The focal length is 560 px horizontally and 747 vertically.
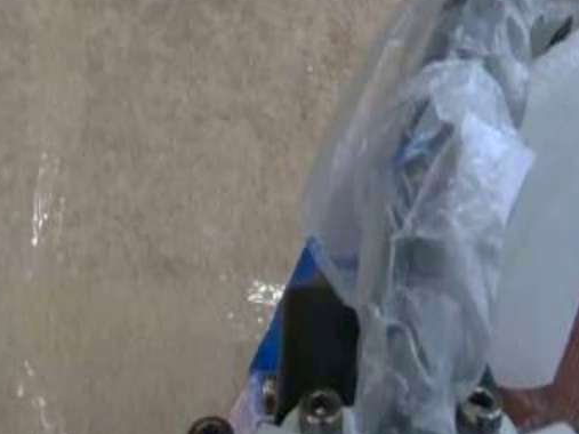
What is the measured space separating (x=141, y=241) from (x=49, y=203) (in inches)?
2.77

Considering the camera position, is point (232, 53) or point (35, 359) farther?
point (232, 53)

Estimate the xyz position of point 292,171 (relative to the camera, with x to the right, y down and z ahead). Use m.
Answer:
(0.004, -0.030, 0.504)

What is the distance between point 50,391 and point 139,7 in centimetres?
27.1

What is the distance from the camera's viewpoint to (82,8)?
0.51 meters

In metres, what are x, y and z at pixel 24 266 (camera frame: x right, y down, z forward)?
(-0.192, 0.027, 0.413)

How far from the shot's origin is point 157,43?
1.687 feet

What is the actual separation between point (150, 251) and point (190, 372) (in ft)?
0.26

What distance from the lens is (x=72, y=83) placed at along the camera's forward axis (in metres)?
0.48

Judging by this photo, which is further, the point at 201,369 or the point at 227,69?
the point at 227,69

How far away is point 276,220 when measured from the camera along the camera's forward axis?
482 millimetres

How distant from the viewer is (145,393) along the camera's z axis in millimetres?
404

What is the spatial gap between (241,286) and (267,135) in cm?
11.5

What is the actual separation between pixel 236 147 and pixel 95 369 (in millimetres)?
185

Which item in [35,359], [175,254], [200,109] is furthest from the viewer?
[200,109]

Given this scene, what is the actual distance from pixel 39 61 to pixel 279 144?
0.21 m

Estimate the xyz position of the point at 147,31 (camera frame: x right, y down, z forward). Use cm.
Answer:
(-12.6, -12.4, 51.6)

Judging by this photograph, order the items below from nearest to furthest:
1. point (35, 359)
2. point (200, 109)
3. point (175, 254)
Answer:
point (35, 359) → point (175, 254) → point (200, 109)

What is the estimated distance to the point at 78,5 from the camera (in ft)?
1.66

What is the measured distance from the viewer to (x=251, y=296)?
0.45 meters

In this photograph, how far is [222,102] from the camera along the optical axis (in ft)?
1.68

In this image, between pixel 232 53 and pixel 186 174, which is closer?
pixel 186 174

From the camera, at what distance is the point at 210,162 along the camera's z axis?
48.6cm
